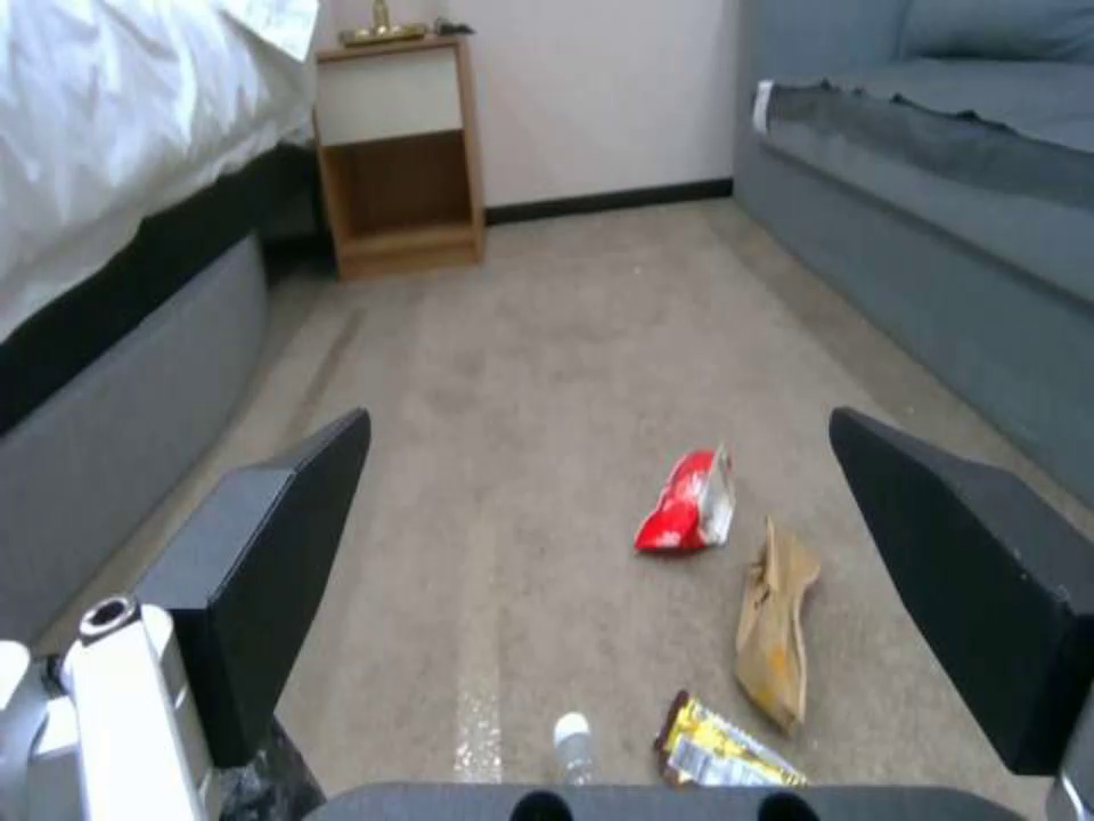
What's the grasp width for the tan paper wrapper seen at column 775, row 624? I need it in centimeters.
6.5 cm
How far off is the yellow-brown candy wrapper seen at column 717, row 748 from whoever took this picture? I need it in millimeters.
487 mm
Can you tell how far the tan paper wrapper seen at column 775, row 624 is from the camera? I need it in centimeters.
52.8 cm
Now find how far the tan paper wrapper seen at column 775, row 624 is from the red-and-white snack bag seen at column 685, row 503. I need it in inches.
6.9 in
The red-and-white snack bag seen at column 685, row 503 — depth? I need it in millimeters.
680 mm
